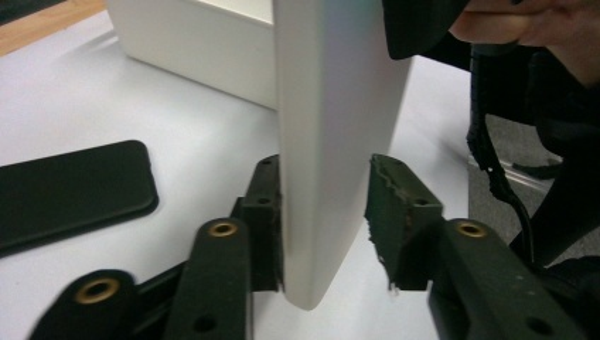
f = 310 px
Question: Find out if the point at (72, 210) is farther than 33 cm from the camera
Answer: no

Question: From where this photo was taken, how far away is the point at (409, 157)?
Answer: 31 cm

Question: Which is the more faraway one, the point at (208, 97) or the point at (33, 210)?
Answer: the point at (208, 97)

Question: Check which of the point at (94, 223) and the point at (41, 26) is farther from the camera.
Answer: the point at (41, 26)

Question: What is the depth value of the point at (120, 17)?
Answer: 31 cm

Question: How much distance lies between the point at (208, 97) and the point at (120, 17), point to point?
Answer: 11 cm

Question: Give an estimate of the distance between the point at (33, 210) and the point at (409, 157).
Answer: 31 cm

